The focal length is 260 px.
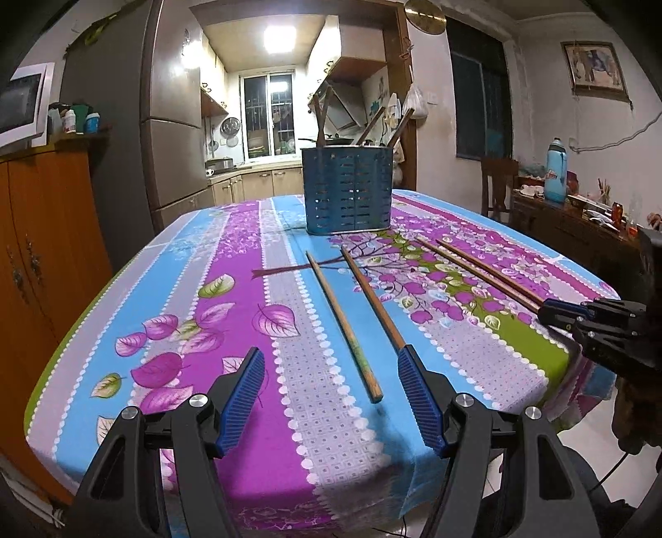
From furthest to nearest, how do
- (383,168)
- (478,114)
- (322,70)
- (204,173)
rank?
(322,70) > (478,114) > (204,173) > (383,168)

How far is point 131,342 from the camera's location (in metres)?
0.181

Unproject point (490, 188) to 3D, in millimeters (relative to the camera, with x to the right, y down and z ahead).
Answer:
(1310, -763, 1687)

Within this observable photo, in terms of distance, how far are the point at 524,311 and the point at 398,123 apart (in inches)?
65.25

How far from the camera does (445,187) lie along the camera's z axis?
1638mm

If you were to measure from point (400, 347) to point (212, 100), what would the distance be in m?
2.932

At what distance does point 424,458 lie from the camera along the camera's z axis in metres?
0.103

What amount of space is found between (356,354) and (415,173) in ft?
5.454

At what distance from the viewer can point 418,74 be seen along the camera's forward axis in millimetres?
1212

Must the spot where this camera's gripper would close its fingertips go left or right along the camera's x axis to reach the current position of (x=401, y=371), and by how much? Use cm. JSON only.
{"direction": "right", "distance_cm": 3.4}

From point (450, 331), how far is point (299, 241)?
0.265m

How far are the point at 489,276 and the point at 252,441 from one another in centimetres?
29.0

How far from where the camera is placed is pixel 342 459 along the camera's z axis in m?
0.107

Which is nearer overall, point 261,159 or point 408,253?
point 408,253

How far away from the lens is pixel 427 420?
0.074 meters

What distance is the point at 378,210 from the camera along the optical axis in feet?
1.319

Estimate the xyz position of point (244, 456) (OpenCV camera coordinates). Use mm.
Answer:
(-46, 92, 106)

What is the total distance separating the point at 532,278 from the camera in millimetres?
258

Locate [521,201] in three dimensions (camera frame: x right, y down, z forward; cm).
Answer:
(90.6, -38.1, 91.3)

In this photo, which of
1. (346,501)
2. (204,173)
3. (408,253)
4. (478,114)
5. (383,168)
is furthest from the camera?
(478,114)

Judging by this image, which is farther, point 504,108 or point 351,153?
point 504,108

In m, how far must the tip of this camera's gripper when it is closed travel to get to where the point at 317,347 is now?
0.056

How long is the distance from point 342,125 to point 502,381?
2.899m

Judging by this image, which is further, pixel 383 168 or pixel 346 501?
pixel 383 168

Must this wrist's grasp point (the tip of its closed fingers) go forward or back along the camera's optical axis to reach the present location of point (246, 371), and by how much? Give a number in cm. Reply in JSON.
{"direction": "back", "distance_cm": 3.3}

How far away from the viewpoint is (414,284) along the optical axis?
10.20 inches

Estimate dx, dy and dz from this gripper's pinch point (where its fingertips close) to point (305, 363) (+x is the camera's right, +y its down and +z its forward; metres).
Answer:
(-0.017, 0.021, 0.039)
